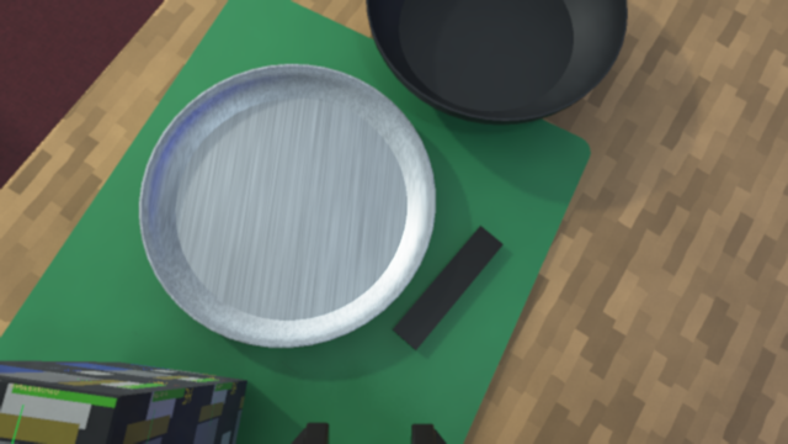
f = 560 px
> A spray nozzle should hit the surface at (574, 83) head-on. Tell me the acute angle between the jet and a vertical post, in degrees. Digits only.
48
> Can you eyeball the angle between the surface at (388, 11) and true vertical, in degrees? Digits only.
44
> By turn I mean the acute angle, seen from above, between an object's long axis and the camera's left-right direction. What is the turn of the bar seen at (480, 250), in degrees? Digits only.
49
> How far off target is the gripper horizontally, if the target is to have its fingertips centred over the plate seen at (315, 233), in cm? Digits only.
12
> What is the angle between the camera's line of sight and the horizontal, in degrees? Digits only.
76
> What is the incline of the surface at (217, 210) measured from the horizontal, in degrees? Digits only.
0
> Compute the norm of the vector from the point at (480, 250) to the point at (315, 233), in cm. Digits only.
9
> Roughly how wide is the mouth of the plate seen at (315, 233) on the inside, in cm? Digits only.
15
